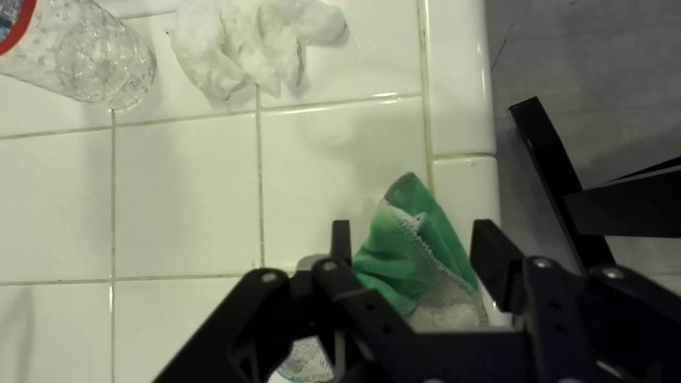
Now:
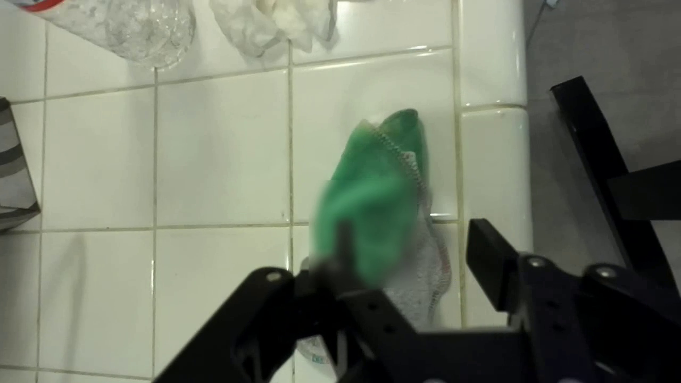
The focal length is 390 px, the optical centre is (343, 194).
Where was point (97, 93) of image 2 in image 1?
[47, 134]
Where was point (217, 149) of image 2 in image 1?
[181, 195]
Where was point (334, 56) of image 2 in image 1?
[304, 101]
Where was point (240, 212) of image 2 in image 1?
[207, 262]
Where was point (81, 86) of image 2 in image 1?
[28, 126]
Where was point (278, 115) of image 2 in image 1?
[246, 160]
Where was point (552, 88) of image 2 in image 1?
[510, 108]
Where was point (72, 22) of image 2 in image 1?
[20, 70]
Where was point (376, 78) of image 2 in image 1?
[347, 124]
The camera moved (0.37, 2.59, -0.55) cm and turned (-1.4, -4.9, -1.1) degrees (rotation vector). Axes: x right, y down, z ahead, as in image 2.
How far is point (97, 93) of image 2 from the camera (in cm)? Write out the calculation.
Match in image 1: (47, 134)
Lens distortion: small
Corrected for the turn = (47, 134) rotated by (1.4, 4.9, 1.1) degrees = (97, 123)
Parallax in y = 123 - 93 = 30 px
Pixels from centre = 123 - 194 = -71 px
Depth = (focal length * move down - pixels from centre * move ahead) / parallax = (390 * 2.59 - (-71) * (-0.55)) / 30 = (1010.1 - 39.05) / 30 = 971.05 / 30 = 32.4 cm
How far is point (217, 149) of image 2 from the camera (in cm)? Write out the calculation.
Match in image 1: (181, 195)
Lens distortion: small
Corrected for the turn = (181, 195) rotated by (1.4, 4.9, 1.1) degrees = (219, 183)
Parallax in y = 183 - 149 = 34 px
Pixels from centre = 183 - 194 = -11 px
Depth = (focal length * move down - pixels from centre * move ahead) / parallax = (390 * 2.59 - (-11) * (-0.55)) / 34 = (1010.1 - 6.05) / 34 = 1004.05 / 34 = 29.5 cm
